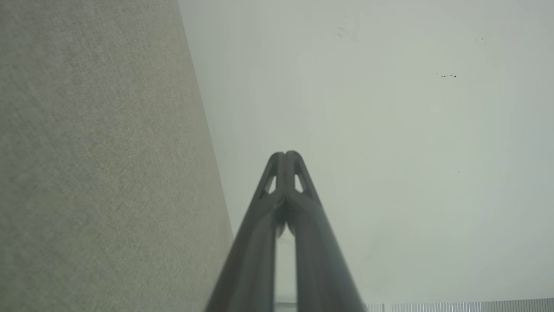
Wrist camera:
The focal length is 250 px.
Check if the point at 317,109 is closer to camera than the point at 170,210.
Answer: nope
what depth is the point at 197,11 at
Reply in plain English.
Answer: The camera is 49.1 cm from the point at 197,11.
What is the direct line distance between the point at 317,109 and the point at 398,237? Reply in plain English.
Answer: It's about 55.0 cm.
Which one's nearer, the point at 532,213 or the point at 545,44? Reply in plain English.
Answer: Pretty sure it's the point at 545,44.
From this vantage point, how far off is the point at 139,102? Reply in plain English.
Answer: Looks like 22.9 cm.
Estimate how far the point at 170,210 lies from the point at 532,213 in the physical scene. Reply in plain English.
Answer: roughly 103.7 cm
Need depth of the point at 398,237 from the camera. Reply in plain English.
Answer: It's about 83.6 cm away.
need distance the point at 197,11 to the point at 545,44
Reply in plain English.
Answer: It comes to 74.8 cm.
